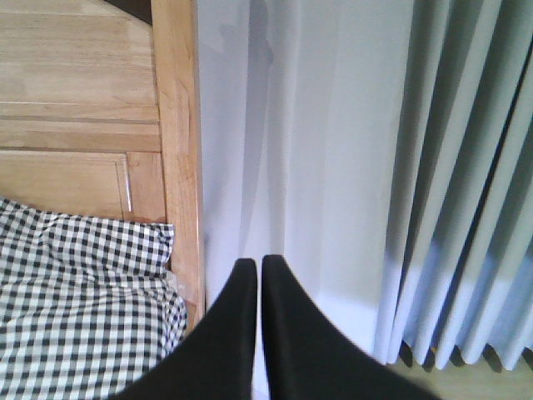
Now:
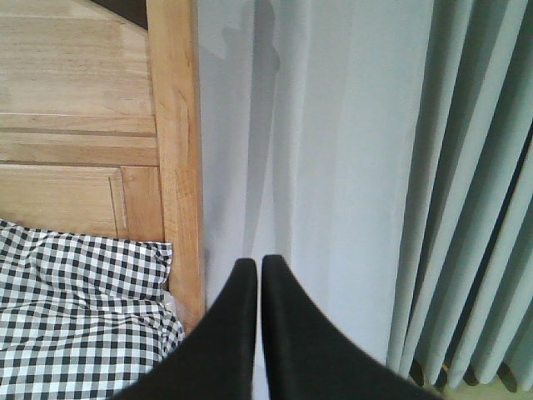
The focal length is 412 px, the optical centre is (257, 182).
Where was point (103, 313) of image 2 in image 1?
[111, 287]
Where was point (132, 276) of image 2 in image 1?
[137, 254]
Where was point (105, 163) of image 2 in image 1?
[112, 149]
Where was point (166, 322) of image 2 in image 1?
[168, 296]
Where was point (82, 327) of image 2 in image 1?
[92, 298]
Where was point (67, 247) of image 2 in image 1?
[77, 228]
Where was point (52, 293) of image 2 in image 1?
[63, 269]
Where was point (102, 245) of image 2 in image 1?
[109, 226]
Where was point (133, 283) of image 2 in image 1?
[138, 261]
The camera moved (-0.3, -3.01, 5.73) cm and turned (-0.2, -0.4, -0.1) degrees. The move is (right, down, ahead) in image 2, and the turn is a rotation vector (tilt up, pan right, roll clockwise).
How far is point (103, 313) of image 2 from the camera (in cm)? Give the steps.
Match in image 1: (111, 287)
Lens distortion: small
Without the rotation = (111, 287) rotated by (0.2, 0.4, 0.1) degrees = (114, 285)
Shift in y = 285 - 313 = -28 px
Pixels from centre = 285 - 182 = 103 px
Depth = (focal length * move down - pixels from centre * move ahead) / shift = (412 * (-3.01) - 103 * 5.73) / (-28) = (-1240.12 - 590.19) / (-28) = -1830.31 / (-28) = 65.4 cm
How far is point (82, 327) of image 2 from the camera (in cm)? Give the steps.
Match in image 1: (92, 298)
Lens distortion: small
Without the rotation = (92, 298) rotated by (0.2, 0.4, 0.1) degrees = (95, 296)
Shift in y = 296 - 327 = -31 px
Pixels from centre = 296 - 182 = 114 px
Depth = (focal length * move down - pixels from centre * move ahead) / shift = (412 * (-3.01) - 114 * 5.73) / (-31) = (-1240.12 - 653.22) / (-31) = -1893.34 / (-31) = 61.1 cm
